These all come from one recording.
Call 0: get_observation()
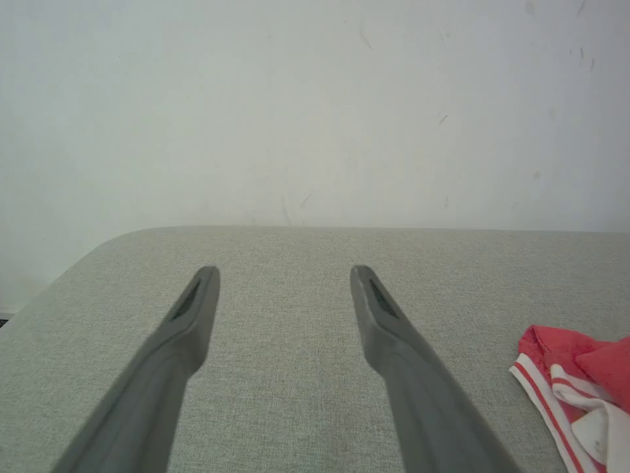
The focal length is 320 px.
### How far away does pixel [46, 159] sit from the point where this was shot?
51.1 centimeters

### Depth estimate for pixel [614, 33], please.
38.7 centimeters

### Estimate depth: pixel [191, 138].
48.7 centimeters

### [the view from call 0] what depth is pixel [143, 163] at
51.1 centimeters

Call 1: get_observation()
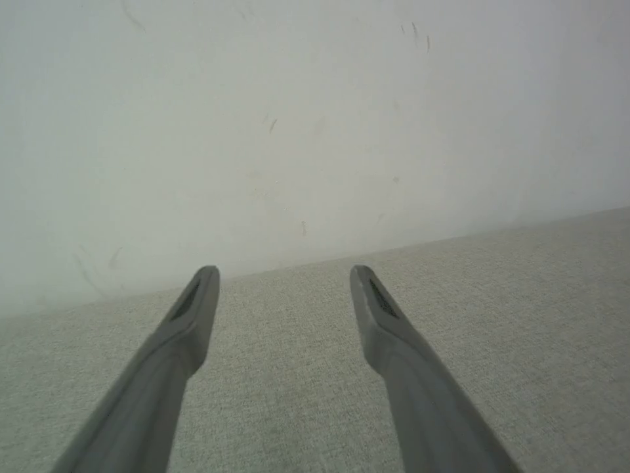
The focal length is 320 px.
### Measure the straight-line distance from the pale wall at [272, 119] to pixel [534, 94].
35.4 centimeters

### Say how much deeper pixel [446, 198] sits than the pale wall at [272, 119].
13.4 centimeters

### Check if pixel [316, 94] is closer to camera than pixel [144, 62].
no

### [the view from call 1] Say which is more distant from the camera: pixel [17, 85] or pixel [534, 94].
pixel [534, 94]

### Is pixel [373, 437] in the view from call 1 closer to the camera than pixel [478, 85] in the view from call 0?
yes

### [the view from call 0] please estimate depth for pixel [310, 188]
52.5 centimeters

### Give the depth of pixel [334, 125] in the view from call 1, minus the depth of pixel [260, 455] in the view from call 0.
16.4 centimeters

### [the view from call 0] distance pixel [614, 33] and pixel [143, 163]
68.2 centimeters

